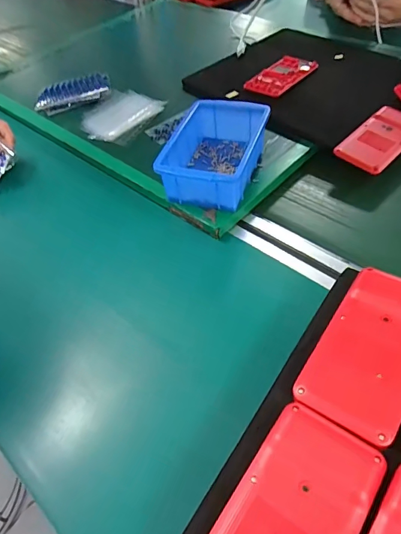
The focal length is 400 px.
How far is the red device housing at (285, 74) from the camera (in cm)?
60.2
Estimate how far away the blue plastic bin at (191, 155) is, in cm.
47.1
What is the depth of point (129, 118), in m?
0.587
